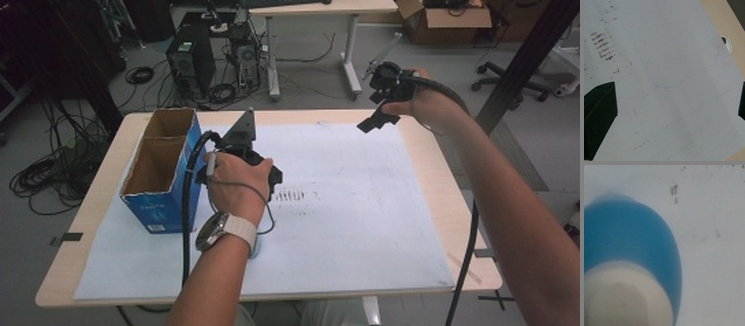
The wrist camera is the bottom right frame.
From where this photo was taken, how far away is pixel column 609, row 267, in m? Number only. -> 0.080
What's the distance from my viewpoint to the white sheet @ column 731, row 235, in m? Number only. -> 0.284
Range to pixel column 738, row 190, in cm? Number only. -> 27.7
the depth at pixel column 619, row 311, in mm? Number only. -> 72
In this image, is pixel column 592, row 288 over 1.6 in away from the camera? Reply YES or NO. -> YES
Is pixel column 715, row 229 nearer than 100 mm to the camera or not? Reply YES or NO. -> NO
